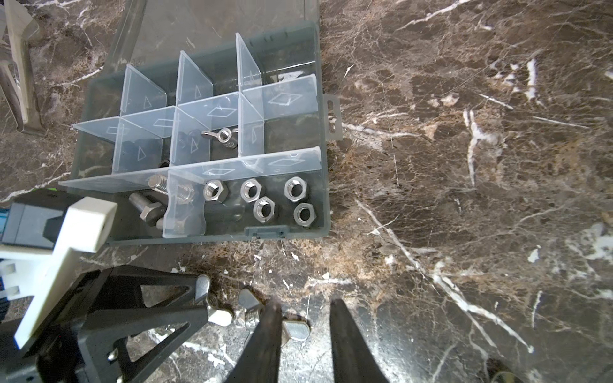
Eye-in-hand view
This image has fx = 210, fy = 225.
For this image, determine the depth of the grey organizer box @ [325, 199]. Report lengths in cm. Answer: 17.8
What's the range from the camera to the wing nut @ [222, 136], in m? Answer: 0.250
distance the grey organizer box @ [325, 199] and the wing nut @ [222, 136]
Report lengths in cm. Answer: 14.9
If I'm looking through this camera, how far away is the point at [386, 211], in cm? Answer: 20.9
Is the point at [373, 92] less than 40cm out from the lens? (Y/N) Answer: Y.
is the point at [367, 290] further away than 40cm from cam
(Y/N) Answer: N.
